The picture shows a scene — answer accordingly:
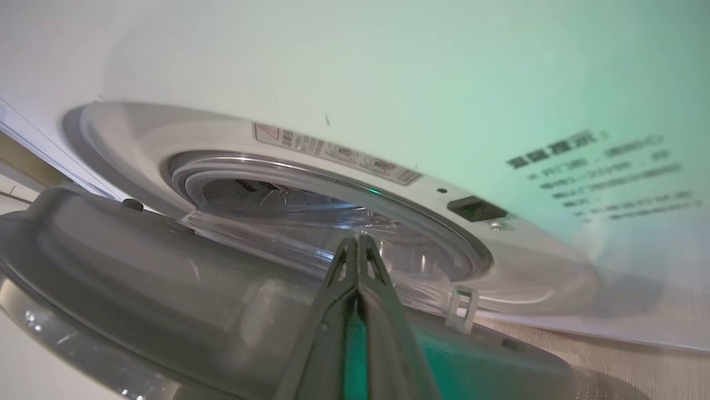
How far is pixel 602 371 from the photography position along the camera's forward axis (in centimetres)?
41.1

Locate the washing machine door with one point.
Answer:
[138,294]
